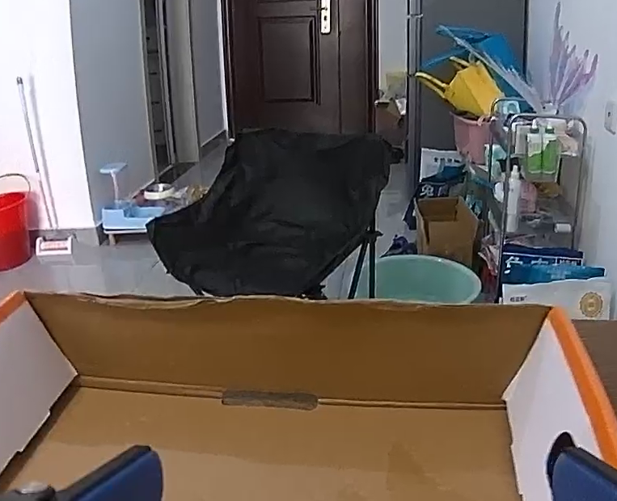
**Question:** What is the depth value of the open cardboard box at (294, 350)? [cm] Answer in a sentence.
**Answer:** The open cardboard box at (294, 350) has a depth from the camera of 34.0cm.

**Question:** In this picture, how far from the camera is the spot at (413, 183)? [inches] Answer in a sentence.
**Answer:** From the lens, the spot at (413, 183) is about 112.2in away.

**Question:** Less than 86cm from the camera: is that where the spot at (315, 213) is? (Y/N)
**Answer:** N

